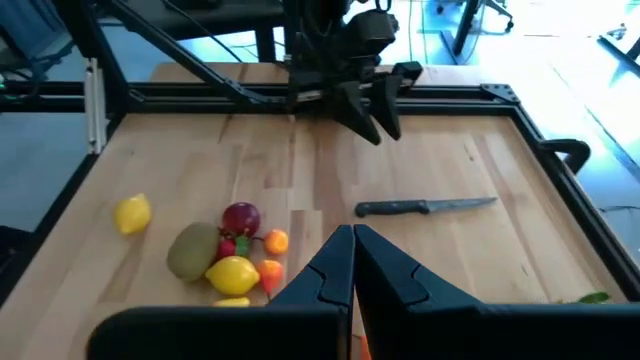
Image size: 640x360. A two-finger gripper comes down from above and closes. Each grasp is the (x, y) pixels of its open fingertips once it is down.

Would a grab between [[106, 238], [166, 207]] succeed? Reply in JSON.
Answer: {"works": true}

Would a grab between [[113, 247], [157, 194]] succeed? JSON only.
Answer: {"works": true}

